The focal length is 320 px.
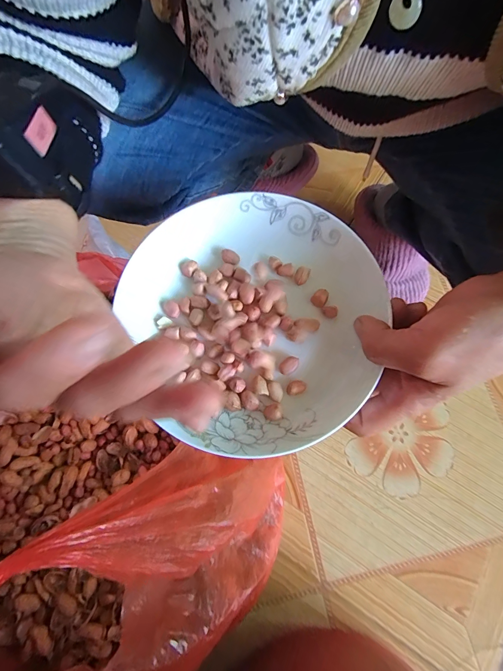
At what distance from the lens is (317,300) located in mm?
238

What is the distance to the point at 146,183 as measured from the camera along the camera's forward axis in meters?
0.328

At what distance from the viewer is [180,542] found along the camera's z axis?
0.611 ft

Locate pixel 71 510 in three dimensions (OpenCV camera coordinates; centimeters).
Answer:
(-20.2, 19.6, 35.8)

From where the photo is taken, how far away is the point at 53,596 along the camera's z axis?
316mm

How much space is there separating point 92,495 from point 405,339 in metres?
0.380

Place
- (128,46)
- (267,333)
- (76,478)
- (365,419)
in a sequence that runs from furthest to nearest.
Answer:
(76,478)
(128,46)
(267,333)
(365,419)

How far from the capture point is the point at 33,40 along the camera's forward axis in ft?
0.660

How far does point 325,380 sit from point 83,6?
0.286 metres

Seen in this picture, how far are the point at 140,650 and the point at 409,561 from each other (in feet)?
1.385

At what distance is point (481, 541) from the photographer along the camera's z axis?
472 mm

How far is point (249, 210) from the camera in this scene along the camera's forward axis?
245mm

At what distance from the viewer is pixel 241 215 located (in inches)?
9.71

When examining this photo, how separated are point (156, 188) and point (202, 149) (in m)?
0.063

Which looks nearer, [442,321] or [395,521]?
[442,321]

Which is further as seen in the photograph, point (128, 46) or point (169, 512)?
point (128, 46)

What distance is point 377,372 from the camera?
0.198m

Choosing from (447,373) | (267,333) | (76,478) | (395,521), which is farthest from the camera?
(395,521)

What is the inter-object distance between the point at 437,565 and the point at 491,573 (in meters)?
0.074

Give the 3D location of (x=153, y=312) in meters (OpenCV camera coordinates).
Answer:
(-0.072, -0.017, 0.235)

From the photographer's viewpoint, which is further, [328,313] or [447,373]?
[328,313]

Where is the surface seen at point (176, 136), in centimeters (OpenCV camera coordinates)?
(-7.4, -19.6, 31.6)

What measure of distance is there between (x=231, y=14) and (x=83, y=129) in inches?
4.90
